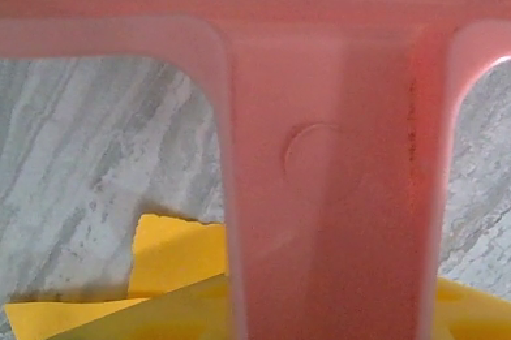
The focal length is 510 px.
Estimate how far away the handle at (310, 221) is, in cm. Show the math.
Physical size ≈ 2.4 cm
Opposite edges: (227, 221), (438, 221)
Apparent size = 438 - 227 = 211 px
Distance from the camera = focal length · physical size / apparent size = 510 · 2.4 / 211 = 5.8 cm
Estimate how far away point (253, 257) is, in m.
0.06
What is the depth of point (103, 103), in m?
0.11
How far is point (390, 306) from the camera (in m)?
0.06
